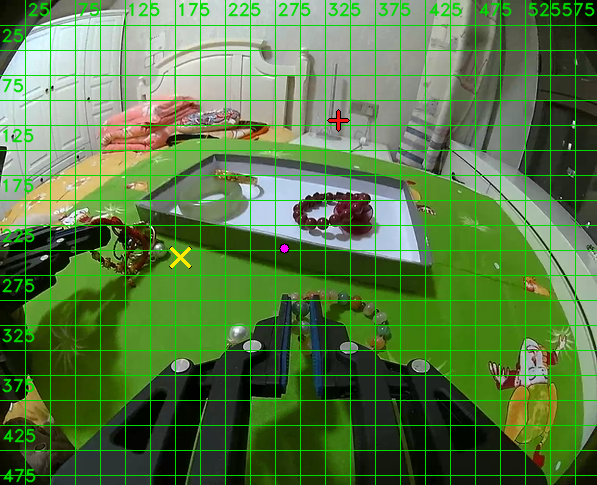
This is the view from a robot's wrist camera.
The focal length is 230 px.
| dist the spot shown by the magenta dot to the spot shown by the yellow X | 0.100 m |
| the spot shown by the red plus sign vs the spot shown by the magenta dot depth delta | 1.074 m |
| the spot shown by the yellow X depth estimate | 0.195 m |
